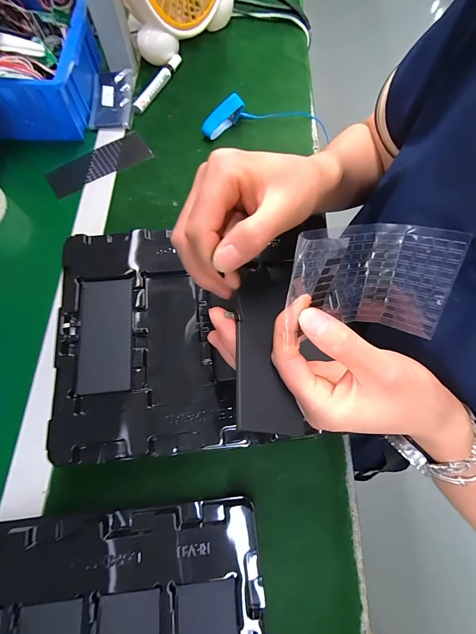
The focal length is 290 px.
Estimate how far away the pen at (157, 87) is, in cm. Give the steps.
Edge pixels: (180, 55), (134, 113)
Actual size across the view ≈ 12.0 cm
Apparent size = √((180 - 134)² + (113 - 55)²) = 74 px
Depth = focal length × actual size / apparent size = 290 × 12.0 / 74 = 47.0 cm
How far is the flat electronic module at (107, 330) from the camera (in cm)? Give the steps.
Edge pixels: (105, 280), (103, 393)
Actual size across the view ≈ 10.7 cm
Apparent size = √((105 - 103)² + (393 - 280)²) = 113 px
Depth = focal length × actual size / apparent size = 290 × 10.7 / 113 = 27.5 cm
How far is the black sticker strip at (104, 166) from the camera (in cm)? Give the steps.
Edge pixels: (51, 189), (144, 142)
Actual size across the view ≈ 15.3 cm
Apparent size = √((144 - 51)² + (189 - 142)²) = 104 px
Depth = focal length × actual size / apparent size = 290 × 15.3 / 104 = 42.7 cm
